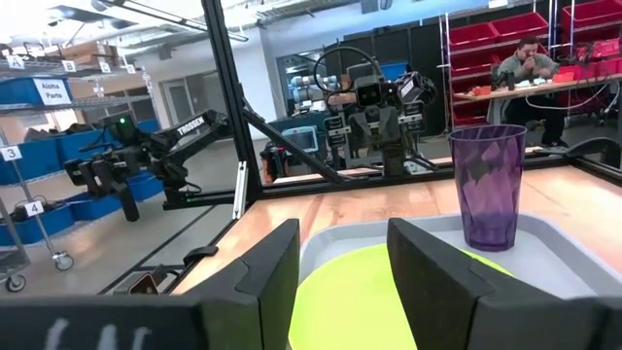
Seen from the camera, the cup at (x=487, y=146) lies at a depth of 38.7 cm.
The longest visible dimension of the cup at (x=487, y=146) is 17.1 cm.
